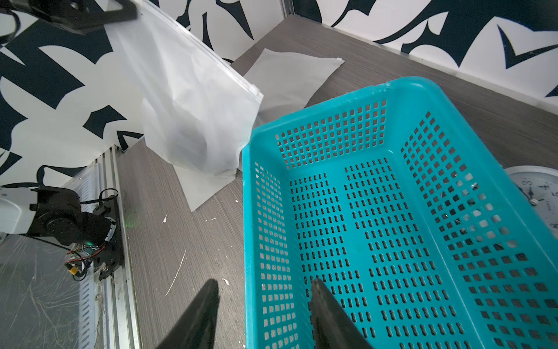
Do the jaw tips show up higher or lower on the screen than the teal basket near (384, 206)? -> The jaw tips are lower in the 2D image.
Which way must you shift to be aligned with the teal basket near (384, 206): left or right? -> I'm going with right.
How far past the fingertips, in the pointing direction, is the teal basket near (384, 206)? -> Estimated 18.5 centimetres.
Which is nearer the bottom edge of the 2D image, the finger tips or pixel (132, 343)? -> Pixel (132, 343) is closer to the bottom edge than the finger tips.
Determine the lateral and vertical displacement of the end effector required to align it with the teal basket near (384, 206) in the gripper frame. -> Go 17.4 centimetres to the right and 8.3 centimetres down.
